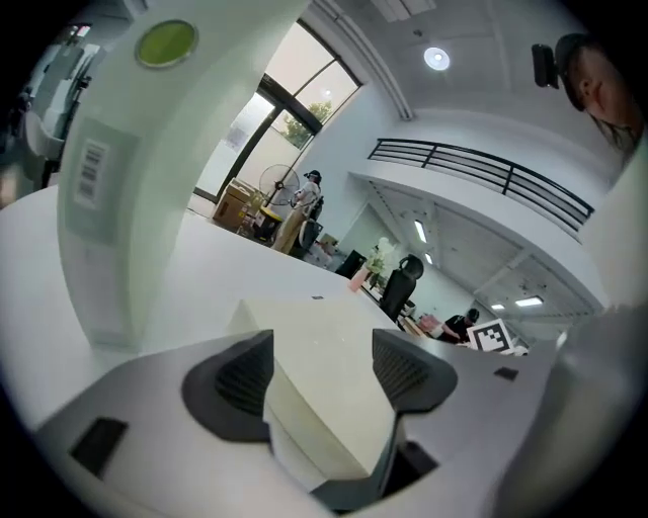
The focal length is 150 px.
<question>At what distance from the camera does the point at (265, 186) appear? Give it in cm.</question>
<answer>284.6 centimetres</answer>
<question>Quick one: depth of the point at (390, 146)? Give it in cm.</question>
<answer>303.9 centimetres</answer>
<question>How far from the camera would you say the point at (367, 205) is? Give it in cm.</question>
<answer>430.7 centimetres</answer>
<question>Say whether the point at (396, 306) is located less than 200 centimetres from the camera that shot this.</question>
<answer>yes</answer>
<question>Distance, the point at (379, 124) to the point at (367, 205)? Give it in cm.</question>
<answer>226.0 centimetres</answer>
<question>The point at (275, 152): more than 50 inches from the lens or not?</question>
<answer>yes</answer>
